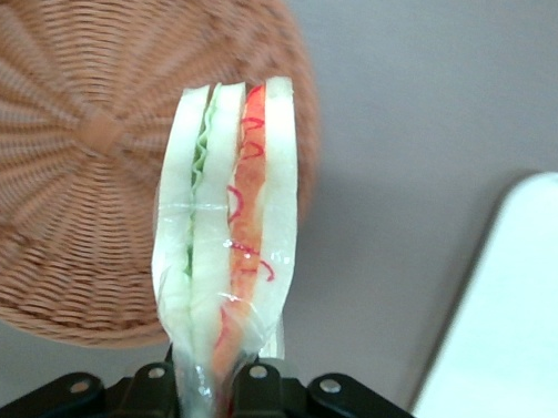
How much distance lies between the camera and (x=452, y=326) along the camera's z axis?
35.4cm

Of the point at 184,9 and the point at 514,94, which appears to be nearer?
the point at 184,9

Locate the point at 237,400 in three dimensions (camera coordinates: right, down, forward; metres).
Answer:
(-0.010, 0.046, 0.104)

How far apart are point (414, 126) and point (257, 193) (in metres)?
0.213

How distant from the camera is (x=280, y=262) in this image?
0.133m

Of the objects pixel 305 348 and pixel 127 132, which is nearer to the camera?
pixel 127 132

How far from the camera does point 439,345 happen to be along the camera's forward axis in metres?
0.361

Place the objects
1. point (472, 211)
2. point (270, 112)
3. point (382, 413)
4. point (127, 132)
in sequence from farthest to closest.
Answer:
point (472, 211) → point (127, 132) → point (270, 112) → point (382, 413)

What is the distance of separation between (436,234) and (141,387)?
0.906 ft

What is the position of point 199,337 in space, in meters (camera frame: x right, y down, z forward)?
(-0.023, 0.037, 0.122)

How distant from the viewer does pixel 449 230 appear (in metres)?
0.335

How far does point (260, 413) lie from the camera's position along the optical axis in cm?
9.5

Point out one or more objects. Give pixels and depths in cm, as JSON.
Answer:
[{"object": "sandwich", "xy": [224, 250], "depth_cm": 13.1}, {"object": "cream-beige tray", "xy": [527, 329], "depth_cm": 35.7}, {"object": "reddish-brown wicker basket", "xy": [39, 140], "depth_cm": 30.3}]

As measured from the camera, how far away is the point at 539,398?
0.373 meters

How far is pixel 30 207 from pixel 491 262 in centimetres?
35.6

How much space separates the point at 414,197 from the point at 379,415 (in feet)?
0.812

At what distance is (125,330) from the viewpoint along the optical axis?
0.966 ft

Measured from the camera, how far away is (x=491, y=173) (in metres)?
0.324
